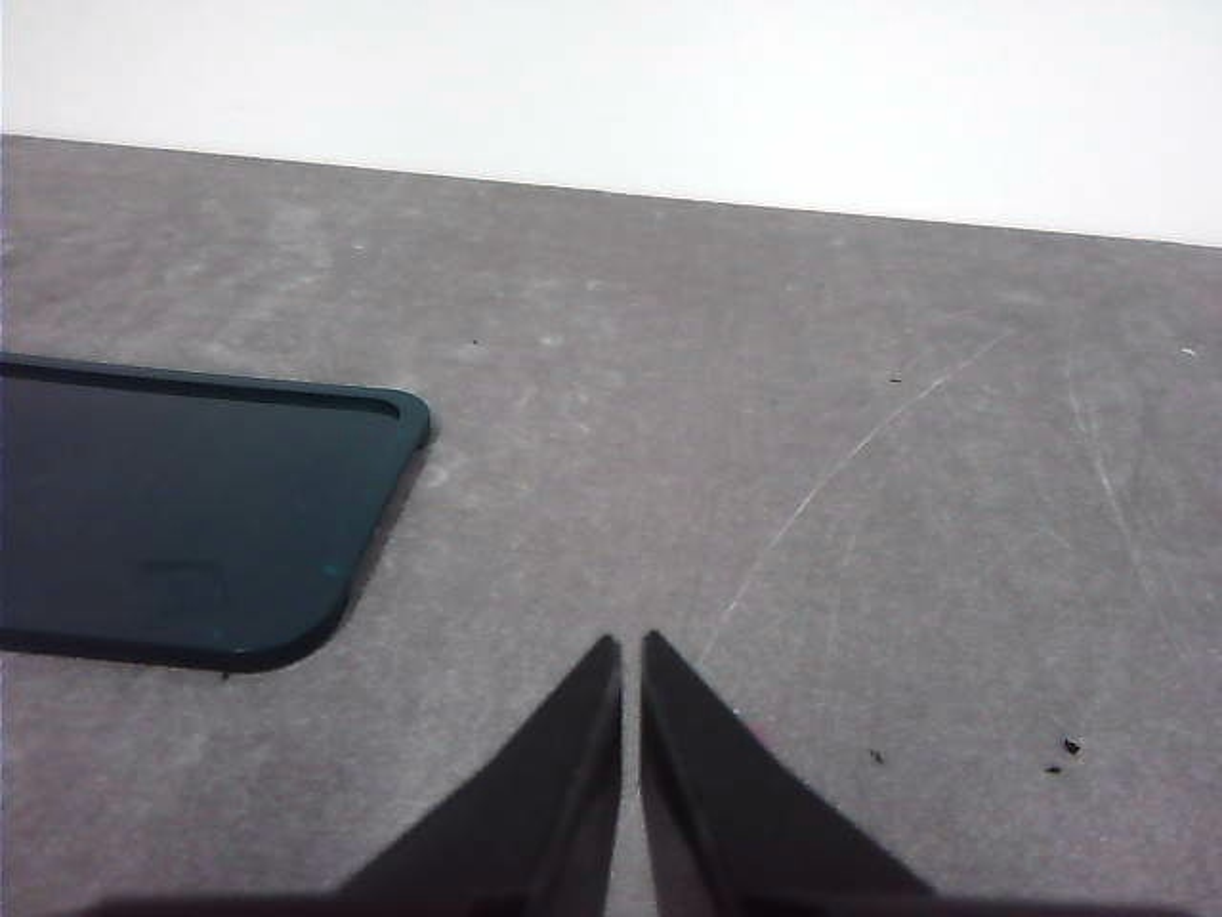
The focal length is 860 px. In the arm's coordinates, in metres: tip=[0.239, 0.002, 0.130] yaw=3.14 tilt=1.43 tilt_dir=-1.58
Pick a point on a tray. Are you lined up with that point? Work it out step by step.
Tray: pixel (193, 526)
Spot straight below the gripper: below the picture
Error right in the picture ≈ -0.153 m
Error up in the picture ≈ 0.165 m
Picture right, in the arm's axes = (cos(yaw), sin(yaw)) = (cos(3.14), sin(3.14)) = (-1.000, 0.002)
Picture up, in the arm's axes = (-sin(yaw), cos(yaw)) = (-0.002, -1.000)
Move = error right × picture right + error up × picture up = -0.153 × (-1.000, 0.002) + 0.165 × (-0.002, -1.000) = (0.153, -0.165) m
New position = tip + move = (0.239, 0.002) + (0.153, -0.165) = (0.392, -0.163) m
Distance to move = √(0.153² + (-0.165)²) = 0.225 m
Lined up (within 0.02 m)? 0.225 ≥ 0.02, so no
